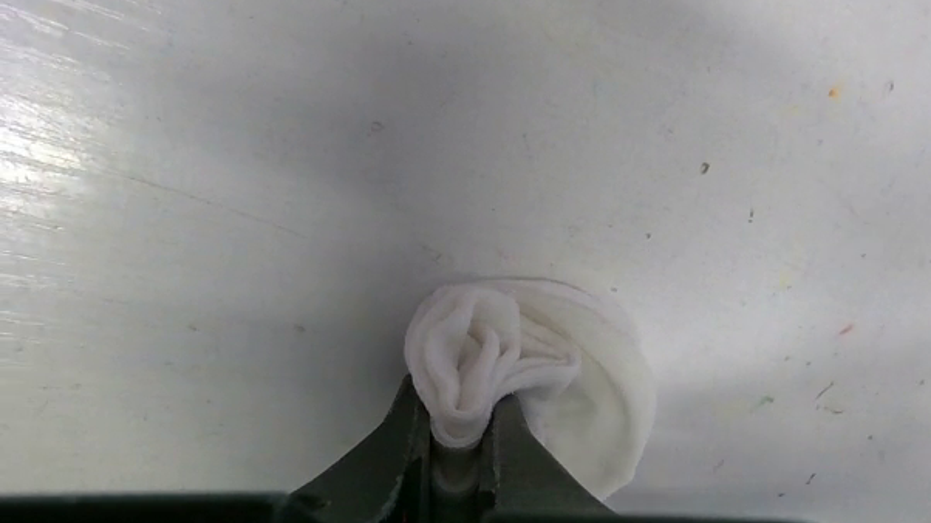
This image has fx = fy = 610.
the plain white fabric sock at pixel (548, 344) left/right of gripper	right
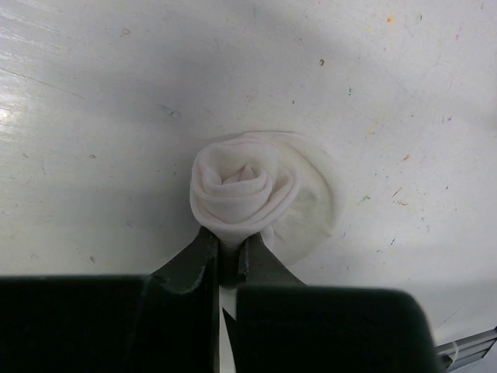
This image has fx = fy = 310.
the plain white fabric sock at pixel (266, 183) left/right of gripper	right
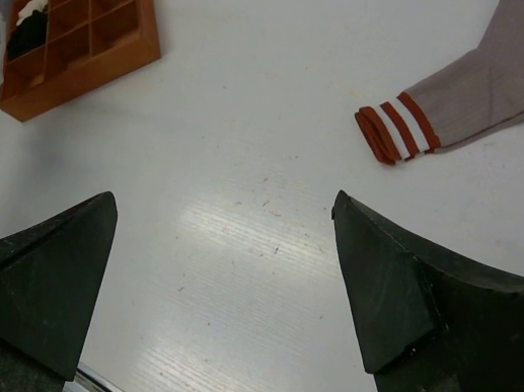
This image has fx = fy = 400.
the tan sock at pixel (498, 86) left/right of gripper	right
